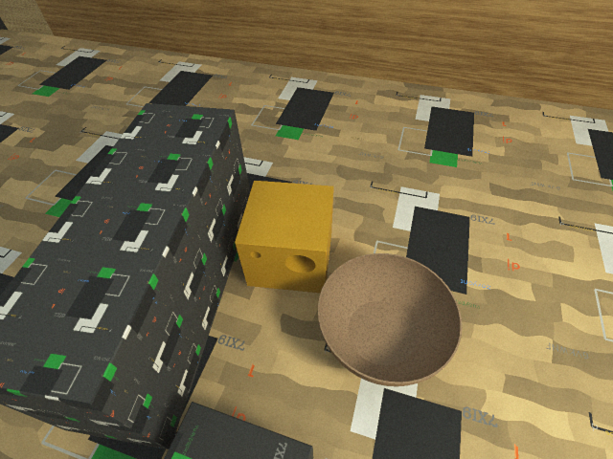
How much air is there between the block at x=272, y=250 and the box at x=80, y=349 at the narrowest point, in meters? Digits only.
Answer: 0.019
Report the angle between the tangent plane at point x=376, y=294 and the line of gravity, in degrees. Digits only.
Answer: 52
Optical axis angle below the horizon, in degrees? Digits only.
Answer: 51
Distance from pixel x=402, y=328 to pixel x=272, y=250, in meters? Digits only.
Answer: 0.138
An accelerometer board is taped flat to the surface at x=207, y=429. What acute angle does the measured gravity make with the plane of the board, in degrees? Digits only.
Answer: 90
